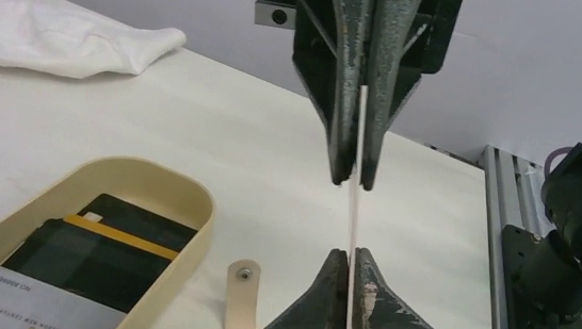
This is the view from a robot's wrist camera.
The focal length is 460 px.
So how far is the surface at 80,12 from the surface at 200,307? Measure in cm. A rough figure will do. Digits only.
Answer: 48
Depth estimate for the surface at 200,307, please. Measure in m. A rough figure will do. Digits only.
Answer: 0.32
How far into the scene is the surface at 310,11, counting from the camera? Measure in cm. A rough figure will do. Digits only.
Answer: 17
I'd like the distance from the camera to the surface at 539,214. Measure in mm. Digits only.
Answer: 538
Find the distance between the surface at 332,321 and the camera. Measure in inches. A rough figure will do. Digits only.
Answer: 3
